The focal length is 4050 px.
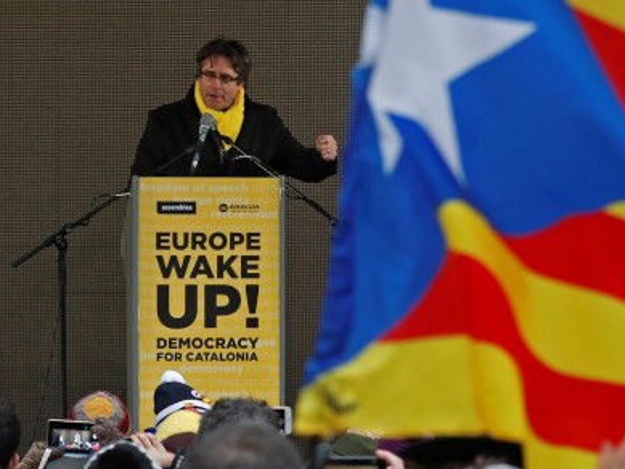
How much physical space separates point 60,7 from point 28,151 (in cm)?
88

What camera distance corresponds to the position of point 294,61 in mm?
24157

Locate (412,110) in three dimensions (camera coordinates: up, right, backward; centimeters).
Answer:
(23, 18, -746)

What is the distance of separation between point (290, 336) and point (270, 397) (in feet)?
23.8

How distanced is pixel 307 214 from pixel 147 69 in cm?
129

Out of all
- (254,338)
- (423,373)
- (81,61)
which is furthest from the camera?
(81,61)

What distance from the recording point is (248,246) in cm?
1667

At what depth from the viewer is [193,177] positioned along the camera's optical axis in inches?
656

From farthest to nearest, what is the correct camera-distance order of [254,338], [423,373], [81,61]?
[81,61] > [254,338] > [423,373]

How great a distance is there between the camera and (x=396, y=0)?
25.1 feet

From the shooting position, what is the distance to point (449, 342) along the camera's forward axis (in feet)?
23.4

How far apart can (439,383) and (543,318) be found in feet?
0.74

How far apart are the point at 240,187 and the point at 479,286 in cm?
955

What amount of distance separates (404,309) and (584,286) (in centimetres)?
32

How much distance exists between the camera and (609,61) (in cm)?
744

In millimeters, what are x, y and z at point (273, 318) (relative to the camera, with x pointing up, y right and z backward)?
(-348, -159, -16703)

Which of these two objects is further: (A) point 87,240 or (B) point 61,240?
(A) point 87,240

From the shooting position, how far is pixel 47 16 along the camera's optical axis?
24.0 metres

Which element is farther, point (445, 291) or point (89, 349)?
point (89, 349)

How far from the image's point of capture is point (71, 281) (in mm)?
24192

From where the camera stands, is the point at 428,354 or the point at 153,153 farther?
the point at 153,153

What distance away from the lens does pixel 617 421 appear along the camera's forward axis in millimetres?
6940

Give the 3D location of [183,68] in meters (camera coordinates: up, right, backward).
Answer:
(0.99, -0.76, -24.10)
